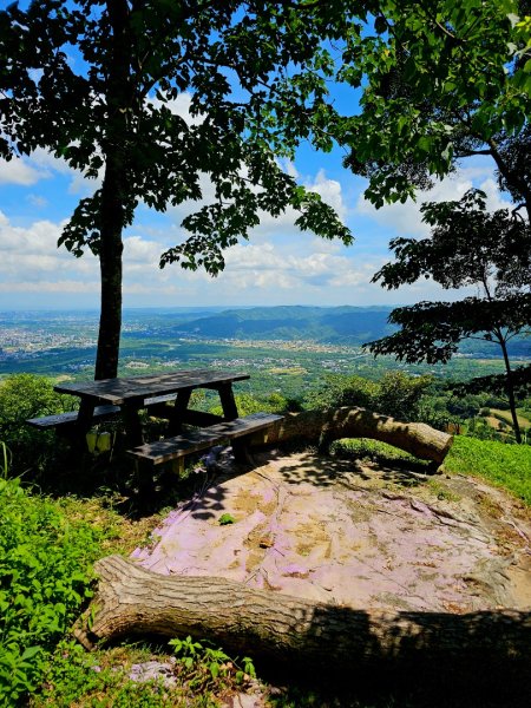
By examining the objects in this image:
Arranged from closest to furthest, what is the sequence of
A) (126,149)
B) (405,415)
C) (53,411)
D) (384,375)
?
(126,149)
(53,411)
(405,415)
(384,375)

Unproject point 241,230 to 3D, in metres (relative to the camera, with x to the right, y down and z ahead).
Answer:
(-0.61, -3.13, 9.88)

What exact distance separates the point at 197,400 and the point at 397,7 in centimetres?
1264

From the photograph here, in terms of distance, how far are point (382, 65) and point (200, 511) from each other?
6843 mm

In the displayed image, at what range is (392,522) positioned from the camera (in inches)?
205

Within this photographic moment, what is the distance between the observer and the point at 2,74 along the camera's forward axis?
5.18 meters

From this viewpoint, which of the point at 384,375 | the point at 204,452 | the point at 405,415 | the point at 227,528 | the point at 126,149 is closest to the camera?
the point at 227,528

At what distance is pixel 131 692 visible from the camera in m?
2.58

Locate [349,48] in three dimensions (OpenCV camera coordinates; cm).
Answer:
(166, -601, 766)

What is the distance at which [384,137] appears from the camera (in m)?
3.66

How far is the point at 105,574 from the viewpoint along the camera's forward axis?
3291 mm

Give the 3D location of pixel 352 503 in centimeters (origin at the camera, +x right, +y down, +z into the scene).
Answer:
(127, 218, 568)

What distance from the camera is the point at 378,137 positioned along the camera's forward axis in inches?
133

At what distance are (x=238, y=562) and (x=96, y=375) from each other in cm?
486

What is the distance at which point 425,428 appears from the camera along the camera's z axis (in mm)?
7562

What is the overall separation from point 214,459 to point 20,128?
658 centimetres

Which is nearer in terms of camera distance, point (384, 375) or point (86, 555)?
point (86, 555)

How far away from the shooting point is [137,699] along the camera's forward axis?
252 cm

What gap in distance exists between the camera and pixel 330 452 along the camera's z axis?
8180 mm

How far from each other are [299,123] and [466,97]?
259 inches

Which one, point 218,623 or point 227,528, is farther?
point 227,528

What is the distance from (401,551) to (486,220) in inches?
410

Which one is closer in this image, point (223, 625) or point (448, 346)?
point (223, 625)
